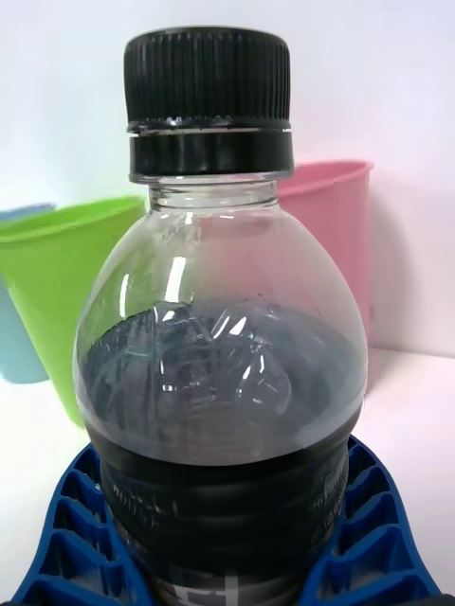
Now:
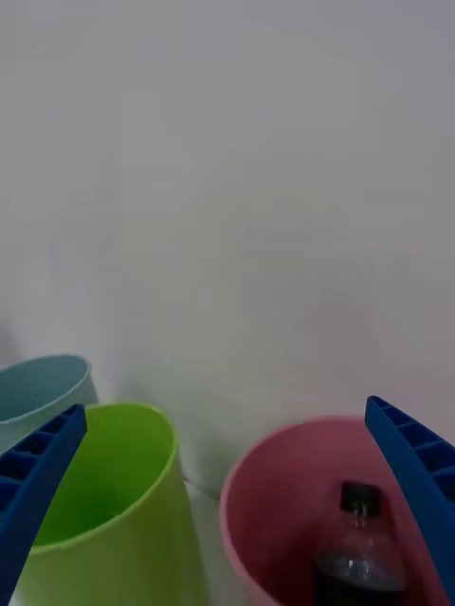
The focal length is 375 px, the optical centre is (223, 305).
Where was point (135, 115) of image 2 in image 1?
out of view
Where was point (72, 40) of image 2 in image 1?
out of view
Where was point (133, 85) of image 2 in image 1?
out of view
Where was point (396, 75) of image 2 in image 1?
out of view
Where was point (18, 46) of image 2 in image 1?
out of view
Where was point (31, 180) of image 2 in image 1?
out of view
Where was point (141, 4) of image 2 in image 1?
out of view
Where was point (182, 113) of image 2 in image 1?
out of view
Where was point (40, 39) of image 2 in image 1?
out of view
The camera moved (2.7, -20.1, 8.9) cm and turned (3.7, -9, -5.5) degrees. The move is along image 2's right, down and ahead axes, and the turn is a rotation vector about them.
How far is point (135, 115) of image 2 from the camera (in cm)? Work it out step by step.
Same point in image 1: out of view, so can't triangulate
Depth by eye ≈ 37.2 cm
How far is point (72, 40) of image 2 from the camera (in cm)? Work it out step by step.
Same point in image 1: out of view, so can't triangulate
Depth by eye ≈ 40.1 cm
